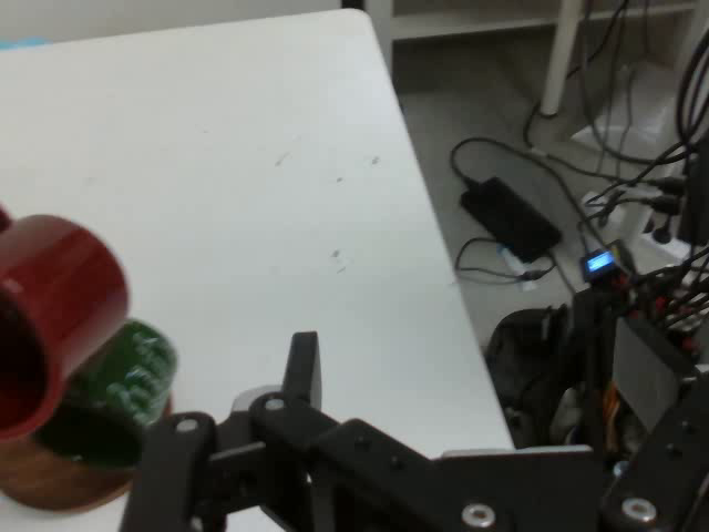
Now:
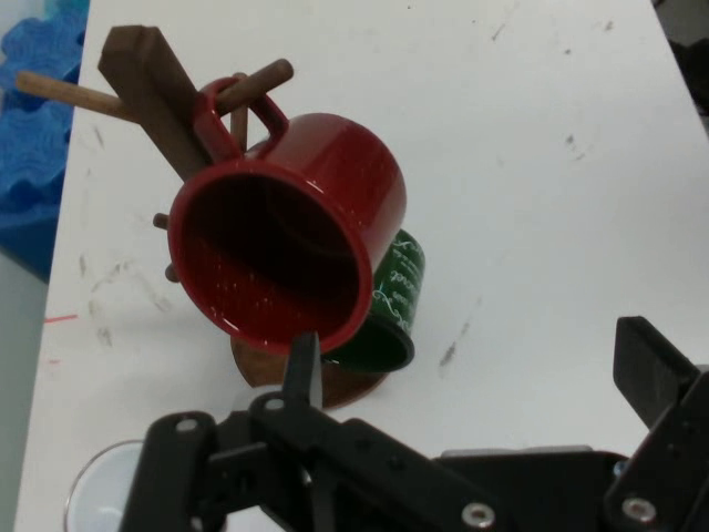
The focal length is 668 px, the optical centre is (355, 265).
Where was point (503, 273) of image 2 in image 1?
[266, 372]
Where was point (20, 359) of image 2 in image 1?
out of view
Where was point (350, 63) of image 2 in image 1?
[145, 176]
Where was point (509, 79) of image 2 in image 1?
[288, 199]
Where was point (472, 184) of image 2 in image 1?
[246, 290]
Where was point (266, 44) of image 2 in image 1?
[65, 154]
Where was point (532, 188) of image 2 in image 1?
[299, 295]
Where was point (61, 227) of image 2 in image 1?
out of view
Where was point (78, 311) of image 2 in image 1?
out of view
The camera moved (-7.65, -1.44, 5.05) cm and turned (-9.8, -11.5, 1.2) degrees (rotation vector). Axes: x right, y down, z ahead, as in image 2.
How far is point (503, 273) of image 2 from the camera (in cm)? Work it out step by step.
Same point in image 1: (266, 372)
Lens distortion: small
Without the rotation = (266, 372) rotated by (9.8, 11.5, -1.2) degrees = (402, 257)
Disparity in x = 402 - 503 = -101 px
Pixels from centre = 402 - 355 = 47 px
Depth = (focal length × move right - pixels from centre × move ahead) / disparity = (668 × (-7.65) - 47 × 5.05) / (-101) = (-5110.2 - 237.35) / (-101) = -5347.55 / (-101) = 52.9 cm
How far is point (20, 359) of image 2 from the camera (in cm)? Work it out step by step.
Same point in image 1: out of view, so can't triangulate
Depth ≈ 70.9 cm
